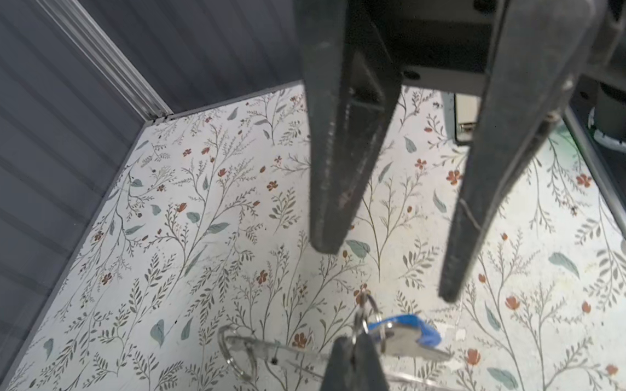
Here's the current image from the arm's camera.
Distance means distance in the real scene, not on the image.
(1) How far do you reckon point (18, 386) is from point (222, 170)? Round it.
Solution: 34 cm
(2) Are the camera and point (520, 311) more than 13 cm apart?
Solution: Yes
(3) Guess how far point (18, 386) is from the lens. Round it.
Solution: 51 cm
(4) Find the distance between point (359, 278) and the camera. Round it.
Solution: 40 cm
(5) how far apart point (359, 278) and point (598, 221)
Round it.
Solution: 24 cm
